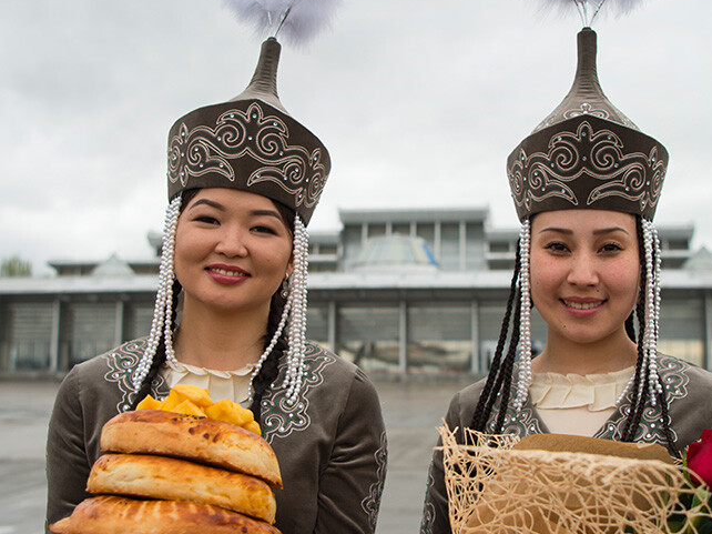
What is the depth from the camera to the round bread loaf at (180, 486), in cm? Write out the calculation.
Opposite edges: (91, 469), (275, 500)
Real size parallel to the image plane ≈ 30.4 cm
Size in the image = √((275 - 91)² + (500 - 469)²) = 187 px
Focal length ≈ 670 px
Distance = focal length × real size / size in the image = 670 × 30.4 / 187 = 108.9 cm
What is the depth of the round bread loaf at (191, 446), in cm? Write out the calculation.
Opposite edges: (103, 425), (279, 463)
Real size parallel to the image plane ≈ 30.0 cm
Size in the image = √((279 - 103)² + (463 - 425)²) = 180 px
Distance = focal length × real size / size in the image = 670 × 30.0 / 180 = 111.7 cm
